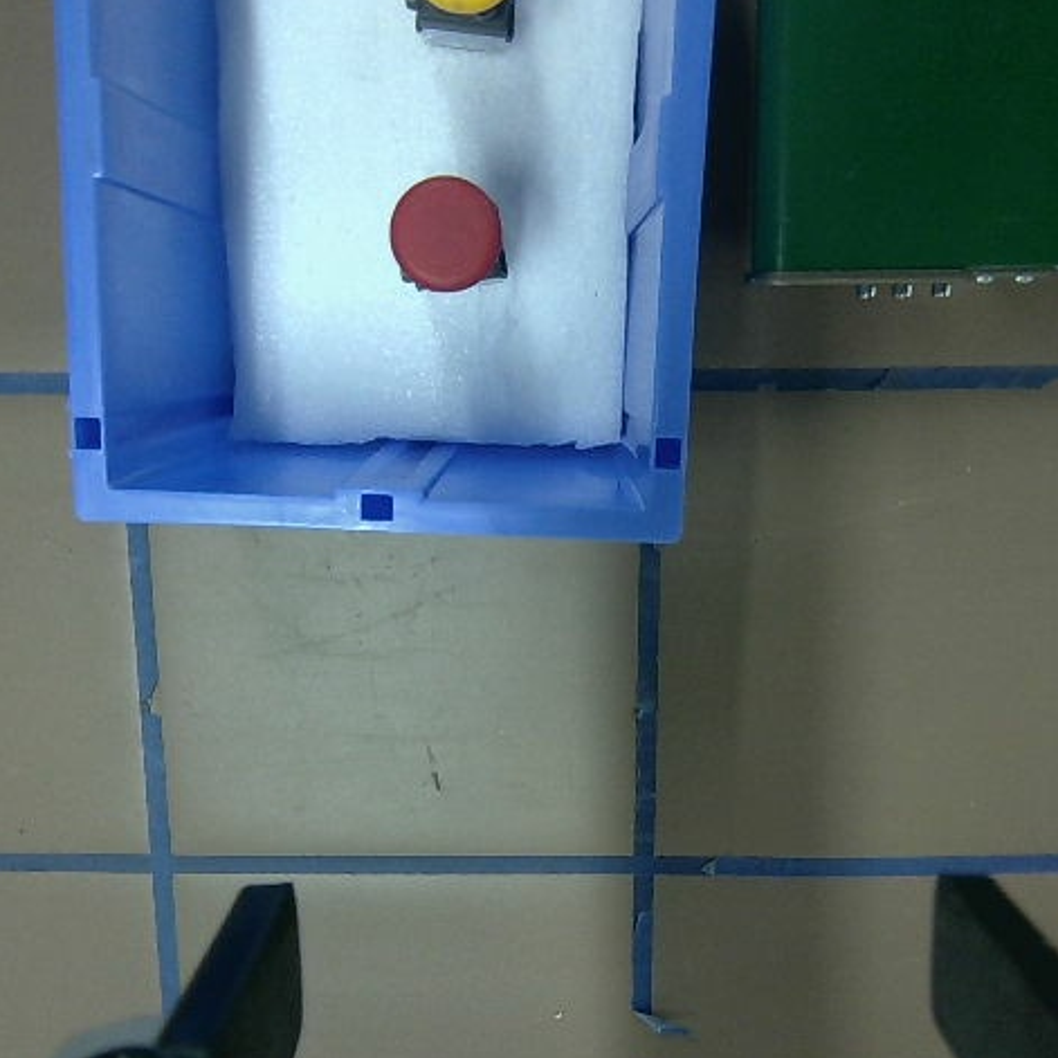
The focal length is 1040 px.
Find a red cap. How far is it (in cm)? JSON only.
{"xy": [443, 221], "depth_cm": 35.1}
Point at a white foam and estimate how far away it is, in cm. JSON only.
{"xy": [344, 108], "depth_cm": 41.7}
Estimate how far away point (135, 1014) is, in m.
0.529
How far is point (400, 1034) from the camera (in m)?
0.529
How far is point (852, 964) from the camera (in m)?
0.520
